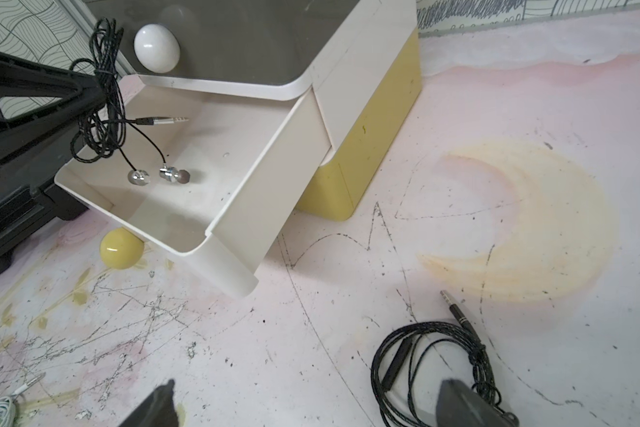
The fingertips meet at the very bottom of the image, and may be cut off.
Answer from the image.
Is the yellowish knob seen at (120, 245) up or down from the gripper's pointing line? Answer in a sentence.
Move the gripper down.
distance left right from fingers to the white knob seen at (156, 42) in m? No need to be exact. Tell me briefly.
Estimate: 0.10 meters left.
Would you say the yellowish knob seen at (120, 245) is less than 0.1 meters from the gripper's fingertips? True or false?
false
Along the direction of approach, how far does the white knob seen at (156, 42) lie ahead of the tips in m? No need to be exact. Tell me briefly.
Still 0.18 meters.
